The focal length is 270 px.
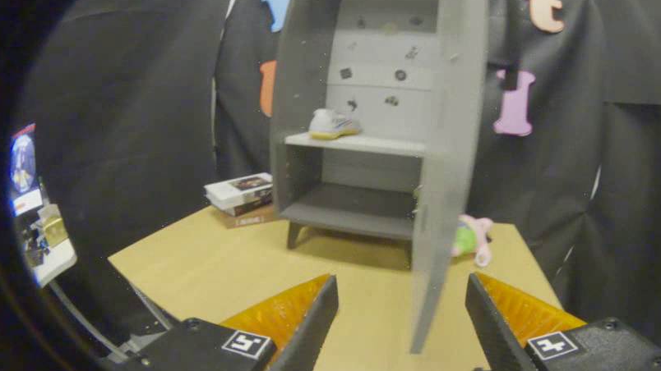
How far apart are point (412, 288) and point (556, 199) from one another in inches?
34.70

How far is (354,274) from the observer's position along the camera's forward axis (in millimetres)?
604

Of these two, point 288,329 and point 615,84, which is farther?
point 615,84

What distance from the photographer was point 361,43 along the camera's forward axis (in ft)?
2.446

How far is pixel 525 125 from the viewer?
82.3 centimetres

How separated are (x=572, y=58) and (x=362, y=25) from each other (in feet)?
2.887

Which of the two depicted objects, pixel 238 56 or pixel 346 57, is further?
pixel 238 56

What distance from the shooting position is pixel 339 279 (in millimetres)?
585

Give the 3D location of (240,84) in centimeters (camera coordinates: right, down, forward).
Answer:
(-45.9, -53.8, 116.0)

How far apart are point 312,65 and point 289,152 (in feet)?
0.951

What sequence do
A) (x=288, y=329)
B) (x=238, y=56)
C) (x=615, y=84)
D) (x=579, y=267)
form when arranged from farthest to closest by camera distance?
(x=238, y=56) → (x=579, y=267) → (x=615, y=84) → (x=288, y=329)

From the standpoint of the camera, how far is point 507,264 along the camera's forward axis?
0.583 m

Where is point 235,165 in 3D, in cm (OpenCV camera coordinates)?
(-47.0, -10.8, 126.2)

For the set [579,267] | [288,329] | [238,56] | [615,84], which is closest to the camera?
[288,329]

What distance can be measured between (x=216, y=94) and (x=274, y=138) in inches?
33.08

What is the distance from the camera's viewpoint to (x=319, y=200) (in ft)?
2.477

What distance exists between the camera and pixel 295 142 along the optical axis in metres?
0.639

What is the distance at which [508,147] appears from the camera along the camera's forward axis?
88.6cm

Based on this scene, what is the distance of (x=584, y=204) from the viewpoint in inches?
31.35

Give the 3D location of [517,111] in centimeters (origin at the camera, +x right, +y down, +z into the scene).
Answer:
(70.4, -34.0, 82.0)

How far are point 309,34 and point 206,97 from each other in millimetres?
766

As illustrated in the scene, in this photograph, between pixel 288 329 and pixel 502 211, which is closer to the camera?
pixel 288 329

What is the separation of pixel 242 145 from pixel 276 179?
26.16 inches
